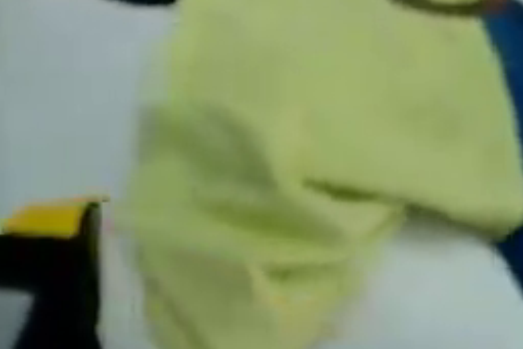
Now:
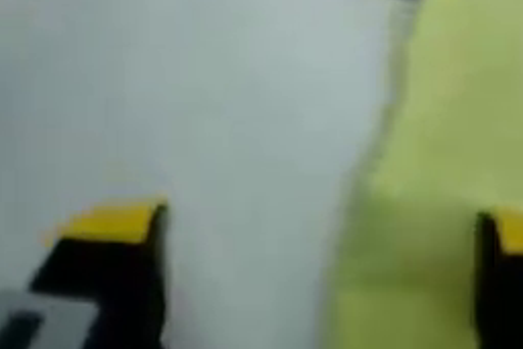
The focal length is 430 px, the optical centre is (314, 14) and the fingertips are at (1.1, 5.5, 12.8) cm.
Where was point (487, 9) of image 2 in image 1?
[219, 2]
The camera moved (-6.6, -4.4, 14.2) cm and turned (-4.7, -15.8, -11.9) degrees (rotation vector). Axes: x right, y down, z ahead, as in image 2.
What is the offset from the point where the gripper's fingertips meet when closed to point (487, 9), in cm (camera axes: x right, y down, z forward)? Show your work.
In image 1: (219, 2)
Lens distortion: small
Without the rotation = (219, 2) rotated by (4.7, 15.8, 11.9) degrees = (346, -40)
Shift in x = 346 - 487 = -141 px
Pixels from centre = 346 - 314 = 32 px
Depth = (focal length * move right - pixels from centre * move ahead) / shift = (430 * (-6.6) - 32 * 14.2) / (-141) = (-2838 - 454.4) / (-141) = -3292.4 / (-141) = 23.4 cm
Right of the camera ~ 9.9 cm
Down from the camera ~ -0.3 cm
Offset = (right, down, depth) - fingertips = (9.9, -0.3, 23.4) - (1.1, 5.5, 12.8) = (8.8, -5.8, 10.6) cm
Between the fingers? no
